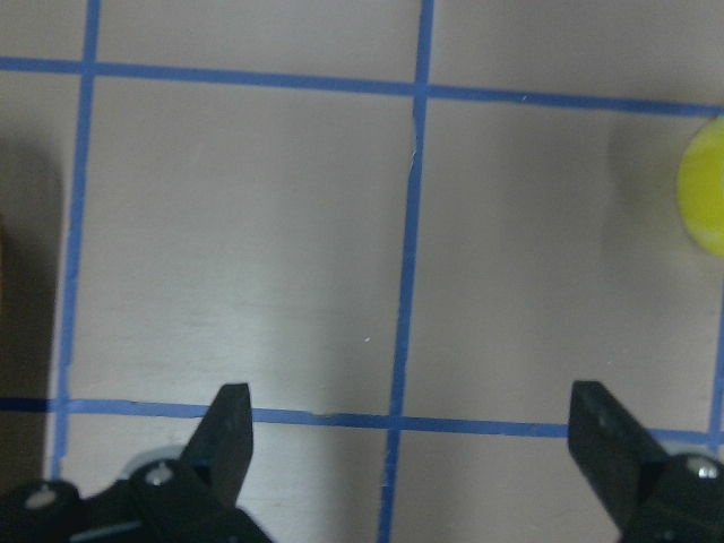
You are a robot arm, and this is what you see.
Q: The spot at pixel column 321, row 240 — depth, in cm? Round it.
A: 38 cm from the camera.
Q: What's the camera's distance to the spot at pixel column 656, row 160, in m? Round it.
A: Roughly 0.39 m from the viewpoint.
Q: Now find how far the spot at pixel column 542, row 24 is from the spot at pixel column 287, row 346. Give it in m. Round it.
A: roughly 0.30 m
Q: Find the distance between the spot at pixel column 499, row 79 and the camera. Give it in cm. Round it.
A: Maybe 38 cm.
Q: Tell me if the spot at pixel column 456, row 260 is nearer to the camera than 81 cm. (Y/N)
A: Y.
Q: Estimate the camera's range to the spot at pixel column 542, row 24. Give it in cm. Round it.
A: Maybe 38 cm.
